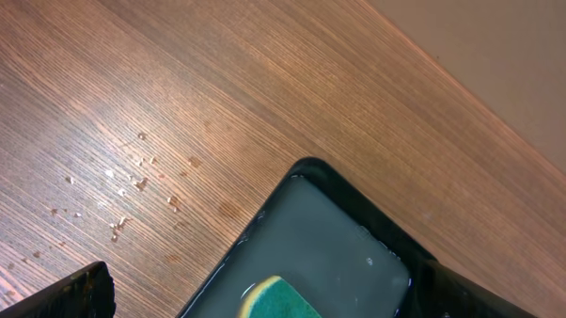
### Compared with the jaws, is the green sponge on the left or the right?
right

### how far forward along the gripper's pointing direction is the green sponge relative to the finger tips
11.0 centimeters

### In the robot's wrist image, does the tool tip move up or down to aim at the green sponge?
down

